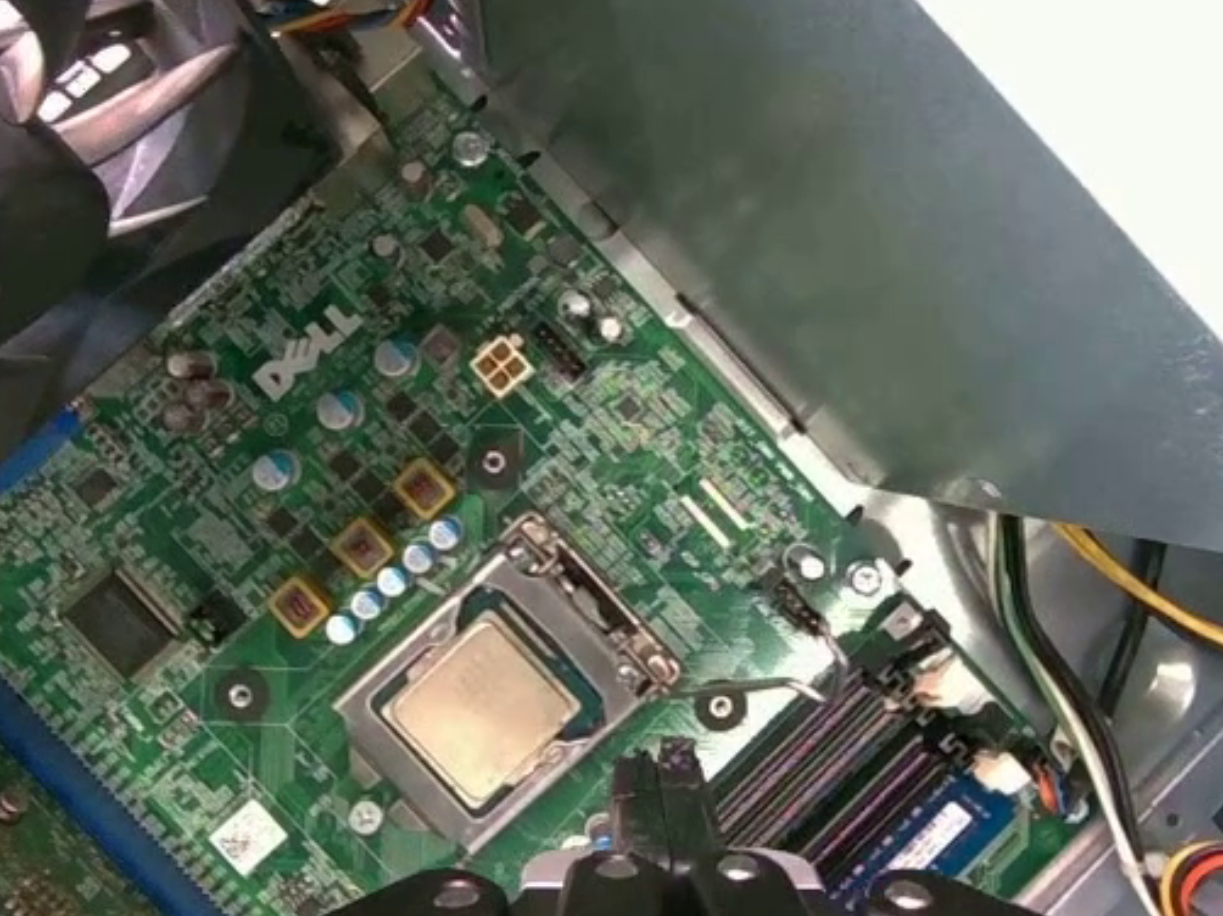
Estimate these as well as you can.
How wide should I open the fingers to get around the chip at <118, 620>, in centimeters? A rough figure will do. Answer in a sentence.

A gripper closing on the chip at <118, 620> needs an opening of about 2 cm.

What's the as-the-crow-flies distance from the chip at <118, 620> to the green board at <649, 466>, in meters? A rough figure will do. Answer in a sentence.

Taking depth into account, the chip at <118, 620> and the green board at <649, 466> are 0.12 m apart.

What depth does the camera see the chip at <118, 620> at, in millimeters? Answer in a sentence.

The z-distance from the camera to the chip at <118, 620> is 208 mm.

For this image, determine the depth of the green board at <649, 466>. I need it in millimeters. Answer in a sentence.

The green board at <649, 466> has a depth from the camera of 220 mm.

